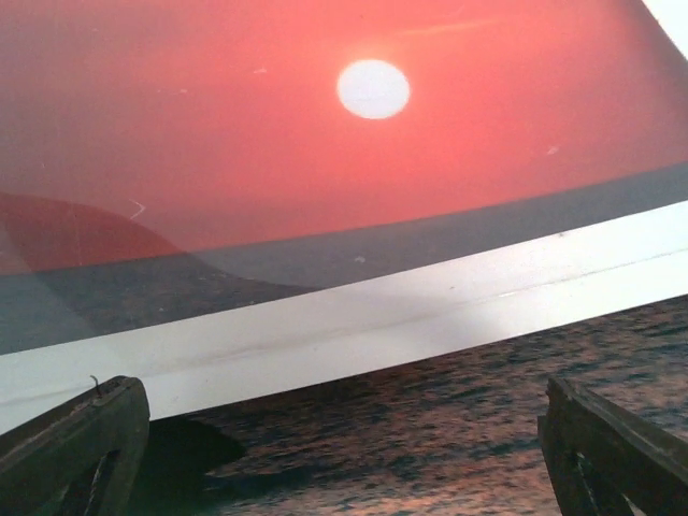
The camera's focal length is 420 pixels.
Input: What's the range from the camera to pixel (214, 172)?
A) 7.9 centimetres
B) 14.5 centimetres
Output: B) 14.5 centimetres
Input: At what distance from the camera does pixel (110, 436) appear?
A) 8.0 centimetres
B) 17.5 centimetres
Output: A) 8.0 centimetres
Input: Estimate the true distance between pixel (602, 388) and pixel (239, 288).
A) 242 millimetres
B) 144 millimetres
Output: B) 144 millimetres
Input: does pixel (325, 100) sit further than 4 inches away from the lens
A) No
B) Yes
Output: B) Yes
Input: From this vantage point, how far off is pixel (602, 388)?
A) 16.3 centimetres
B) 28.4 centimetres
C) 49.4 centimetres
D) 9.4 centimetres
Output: A) 16.3 centimetres
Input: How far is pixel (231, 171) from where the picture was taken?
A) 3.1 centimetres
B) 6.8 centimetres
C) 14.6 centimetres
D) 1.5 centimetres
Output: C) 14.6 centimetres
